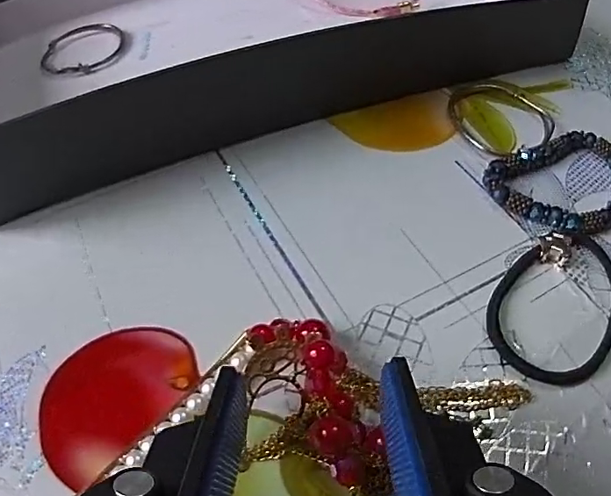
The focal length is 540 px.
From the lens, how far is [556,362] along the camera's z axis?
5.64 inches

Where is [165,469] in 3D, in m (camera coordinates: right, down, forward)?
(-0.024, 0.038, 0.085)

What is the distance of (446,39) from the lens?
209mm

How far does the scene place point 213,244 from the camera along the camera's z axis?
6.86 inches

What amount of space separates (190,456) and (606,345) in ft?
0.41

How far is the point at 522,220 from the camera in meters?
0.18

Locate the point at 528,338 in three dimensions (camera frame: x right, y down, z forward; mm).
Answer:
(66, 27, 149)

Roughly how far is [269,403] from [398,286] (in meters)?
0.05

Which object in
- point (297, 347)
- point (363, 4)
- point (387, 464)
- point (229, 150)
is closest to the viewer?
point (387, 464)

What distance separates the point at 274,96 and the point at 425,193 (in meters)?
0.07

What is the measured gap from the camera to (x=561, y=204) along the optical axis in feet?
0.61

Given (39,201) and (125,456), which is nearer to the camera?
(125,456)

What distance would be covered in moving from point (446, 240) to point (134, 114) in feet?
0.37

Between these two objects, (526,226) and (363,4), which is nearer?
(526,226)

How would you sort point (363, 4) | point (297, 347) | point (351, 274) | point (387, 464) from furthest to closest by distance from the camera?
point (363, 4) → point (351, 274) → point (297, 347) → point (387, 464)

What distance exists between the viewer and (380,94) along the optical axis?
0.714ft

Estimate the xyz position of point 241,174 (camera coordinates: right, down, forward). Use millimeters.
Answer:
(-23, -27, 196)

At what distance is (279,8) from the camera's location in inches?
10.98

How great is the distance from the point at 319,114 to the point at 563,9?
13.4 cm

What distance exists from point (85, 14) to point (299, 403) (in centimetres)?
27.0

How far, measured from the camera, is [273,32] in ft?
0.85

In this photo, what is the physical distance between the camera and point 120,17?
11.06 inches
